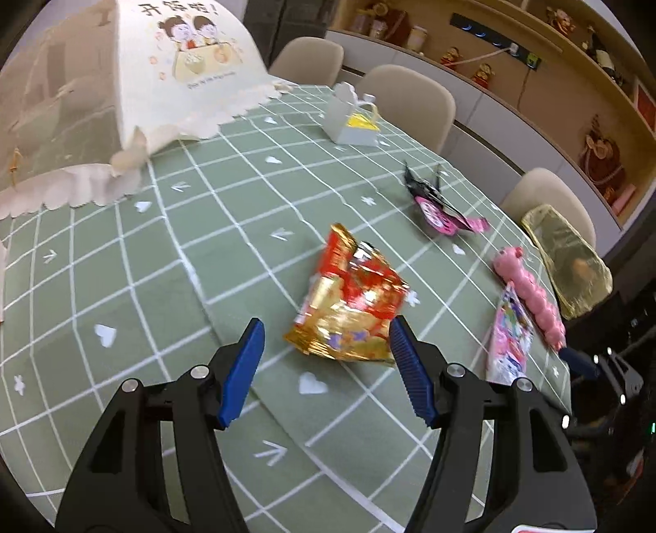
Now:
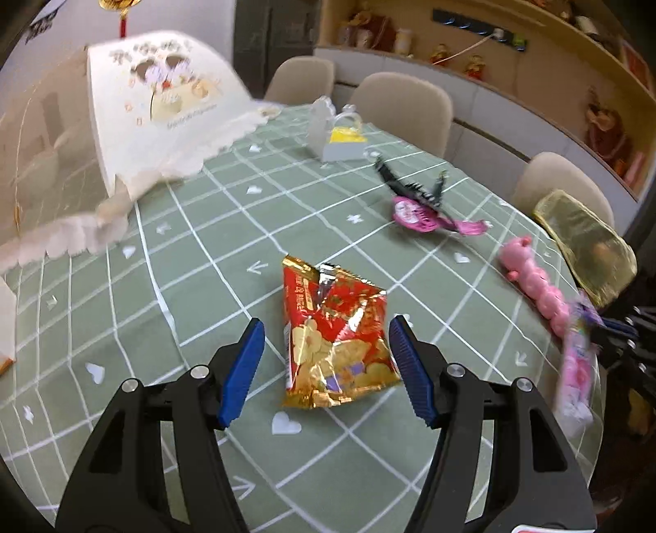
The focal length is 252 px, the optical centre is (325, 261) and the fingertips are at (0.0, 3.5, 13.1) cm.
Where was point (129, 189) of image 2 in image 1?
[149, 142]
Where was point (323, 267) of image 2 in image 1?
[362, 244]
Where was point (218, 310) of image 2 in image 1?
[244, 272]
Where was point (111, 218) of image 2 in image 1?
[125, 170]
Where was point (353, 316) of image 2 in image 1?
[374, 292]
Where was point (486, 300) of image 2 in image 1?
[479, 290]
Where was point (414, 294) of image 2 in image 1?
[420, 275]
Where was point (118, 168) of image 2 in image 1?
[137, 120]
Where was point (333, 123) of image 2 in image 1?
[355, 109]
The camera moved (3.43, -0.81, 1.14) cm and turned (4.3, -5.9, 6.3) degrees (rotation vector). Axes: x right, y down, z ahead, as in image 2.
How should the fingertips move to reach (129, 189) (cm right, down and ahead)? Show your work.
Same point in image 1: (149, 142)
Lens distortion: too large to triangulate
Depth by eye ≈ 17.7 cm
Right of the camera ≈ -18.5 cm
Down from the camera ≈ -6.8 cm
Offset = (right, down, depth) − fingertips = (-18.5, -6.8, 17.7) − (0.0, 3.5, 13.1) = (-18.5, -10.3, 4.6) cm
If I closed now, would that point be between the fingertips? no
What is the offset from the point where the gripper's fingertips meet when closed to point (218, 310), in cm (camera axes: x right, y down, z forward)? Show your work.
Same point in image 1: (244, 272)
Lens distortion: too large to triangulate
Depth by eye ≈ 14.9 cm
Right of the camera ≈ -6.9 cm
Down from the camera ≈ 3.2 cm
Offset = (right, down, depth) − fingertips = (-6.9, 3.2, 14.9) − (0.0, 3.5, 13.1) = (-6.9, -0.3, 1.8) cm
If I closed now, would that point be between the fingertips? no
